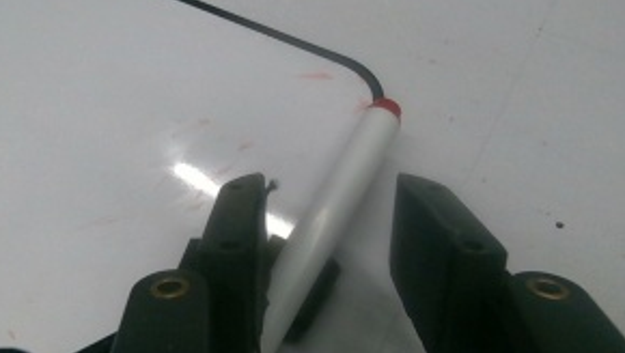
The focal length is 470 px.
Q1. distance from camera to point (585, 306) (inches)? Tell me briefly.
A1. 2.6 inches, roughly.

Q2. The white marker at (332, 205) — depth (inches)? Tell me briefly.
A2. 4.4 inches.

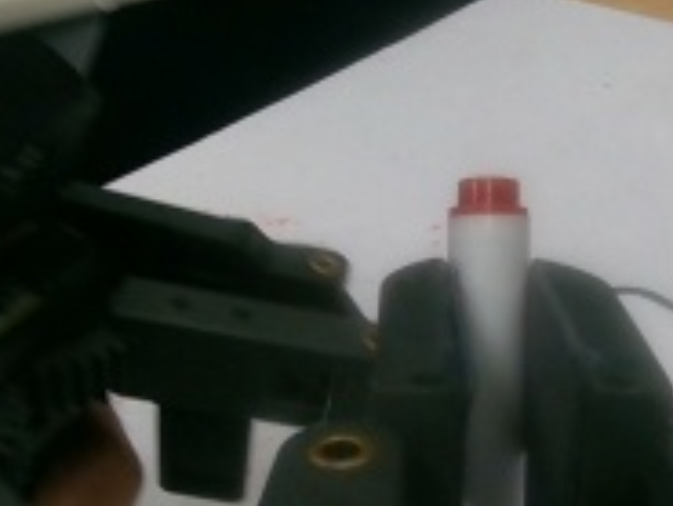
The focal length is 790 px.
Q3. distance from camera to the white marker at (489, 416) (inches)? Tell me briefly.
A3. 3.5 inches, roughly.

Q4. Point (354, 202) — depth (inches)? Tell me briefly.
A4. 15.7 inches.

